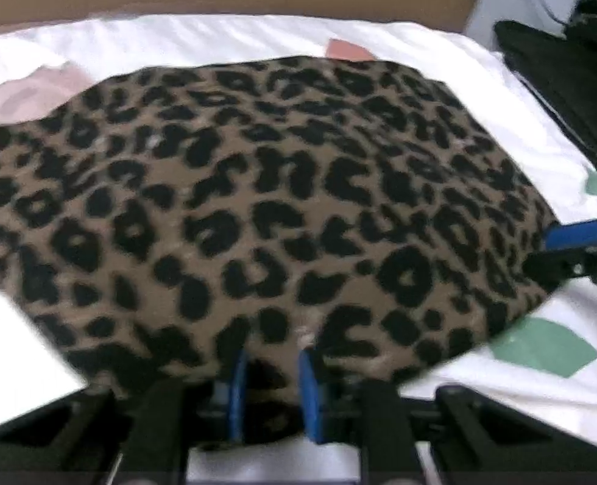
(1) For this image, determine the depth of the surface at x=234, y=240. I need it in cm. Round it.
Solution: approximately 18 cm
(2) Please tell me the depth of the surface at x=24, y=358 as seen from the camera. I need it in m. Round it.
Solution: approximately 0.15 m
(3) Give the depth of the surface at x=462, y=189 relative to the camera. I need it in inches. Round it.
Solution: approximately 9 in
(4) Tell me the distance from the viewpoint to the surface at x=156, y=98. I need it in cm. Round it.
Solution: approximately 22 cm
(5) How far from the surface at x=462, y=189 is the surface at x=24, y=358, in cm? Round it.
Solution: approximately 23 cm
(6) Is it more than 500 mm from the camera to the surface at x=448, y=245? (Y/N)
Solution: N
